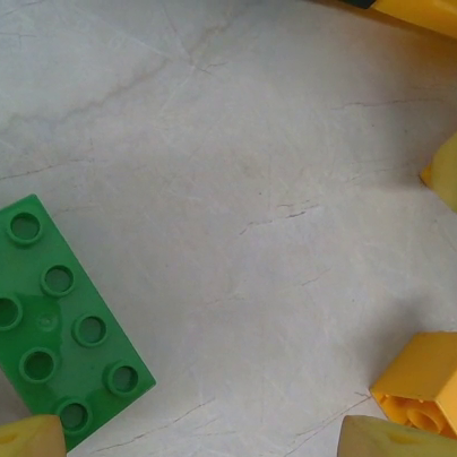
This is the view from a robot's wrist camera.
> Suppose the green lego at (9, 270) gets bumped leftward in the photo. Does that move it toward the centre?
no
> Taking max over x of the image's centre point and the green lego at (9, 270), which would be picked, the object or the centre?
the centre
